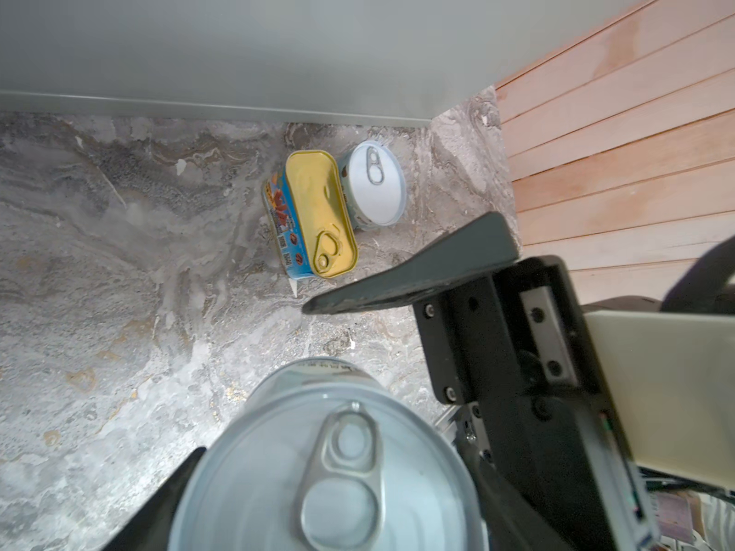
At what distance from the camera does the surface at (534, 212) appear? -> The depth is 727 millimeters.
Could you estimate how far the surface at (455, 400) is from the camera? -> Maybe 158 millimeters.
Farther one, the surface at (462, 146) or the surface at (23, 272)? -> the surface at (462, 146)
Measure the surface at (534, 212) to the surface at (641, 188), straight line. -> Roughly 166 millimeters in a straight line.
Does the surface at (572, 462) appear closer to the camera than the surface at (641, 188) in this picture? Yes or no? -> yes
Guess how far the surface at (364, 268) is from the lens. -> 358 millimeters or so.
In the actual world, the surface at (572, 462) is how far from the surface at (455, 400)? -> Approximately 52 millimeters.
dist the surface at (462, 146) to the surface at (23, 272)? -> They're about 558 millimeters apart.
